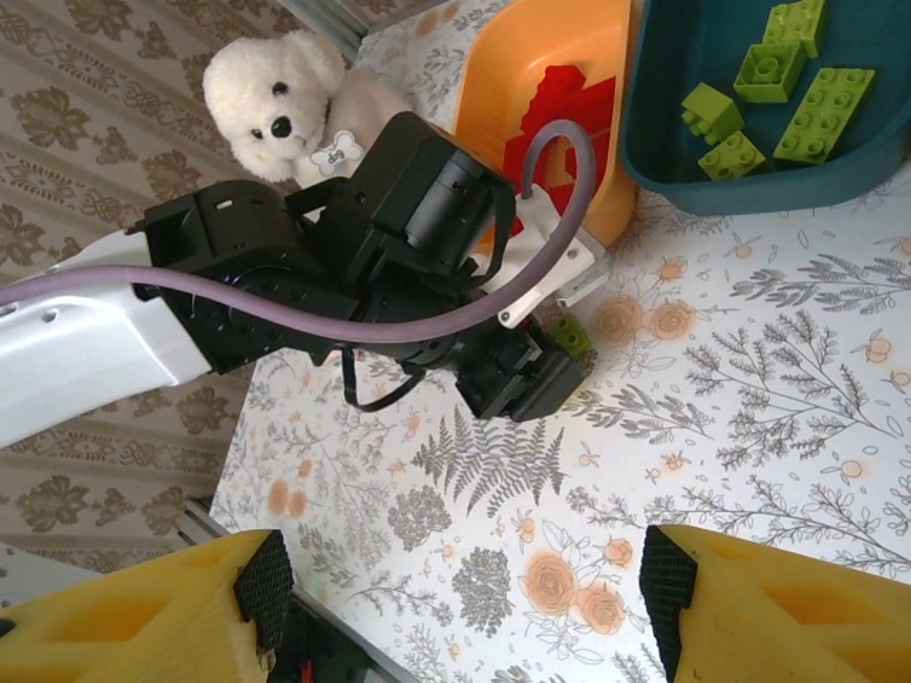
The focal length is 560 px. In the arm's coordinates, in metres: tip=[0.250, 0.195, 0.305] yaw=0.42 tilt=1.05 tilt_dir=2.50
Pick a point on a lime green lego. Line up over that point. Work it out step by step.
Lime green lego: at (836, 91)
Going straight down, the gripper lands at: (812, 569)
Gap right in the picture ≈ 0.084 m
Gap up in the picture ≈ 0.274 m
Picture right, in the arm's axes = (cos(yaw), sin(yaw)) = (cos(0.42), sin(0.42)) = (0.913, 0.408)
Picture up, in the arm's axes = (-sin(yaw), cos(yaw)) = (-0.408, 0.913)
Move = gap right × picture right + gap up × picture up = 0.084 × (0.913, 0.408) + 0.274 × (-0.408, 0.913) = (-0.035, 0.284) m
Goal = tip + move = (0.250, 0.195) + (-0.035, 0.284) = (0.215, 0.479) m
Length of the move = √((-0.035)² + 0.284²) = 0.286 m
Already lined up (within 0.02 m)? 0.286 ≥ 0.02, so no
